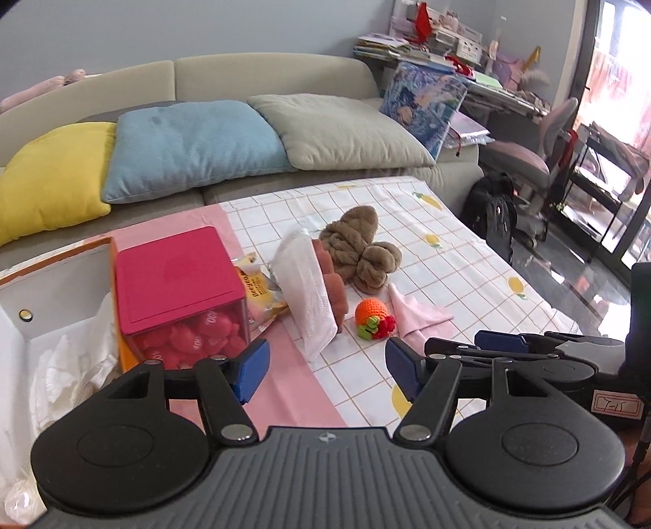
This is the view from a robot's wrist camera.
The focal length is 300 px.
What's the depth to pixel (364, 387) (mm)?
About 326 mm from the camera.
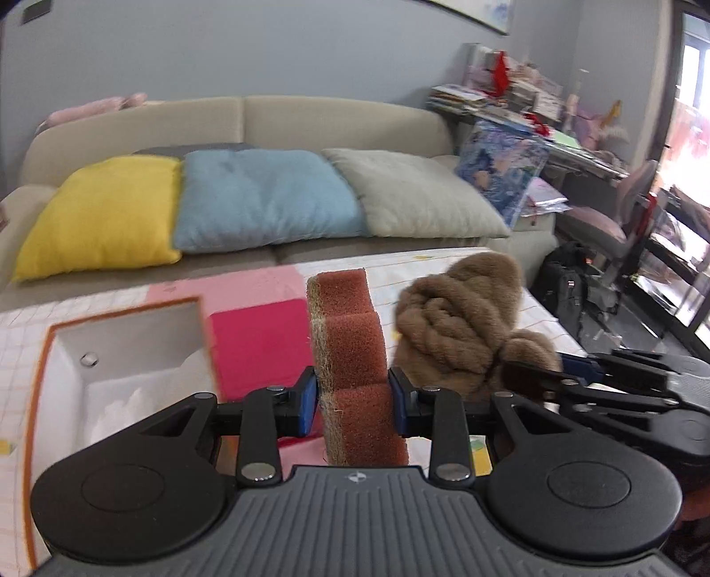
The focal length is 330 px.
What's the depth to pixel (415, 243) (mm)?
About 797 mm from the camera.
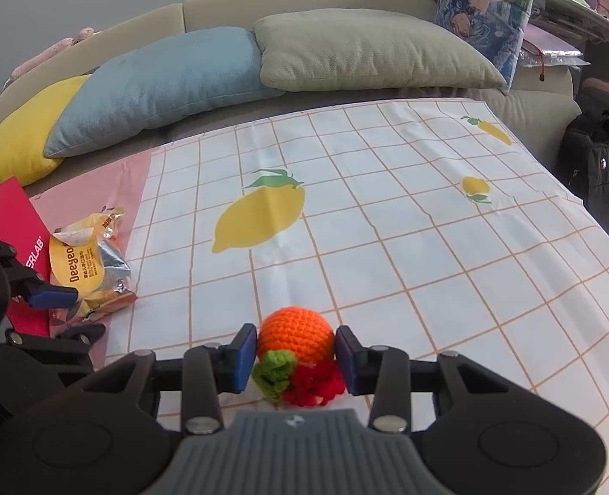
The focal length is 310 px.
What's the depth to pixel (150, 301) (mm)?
About 220 mm from the camera.
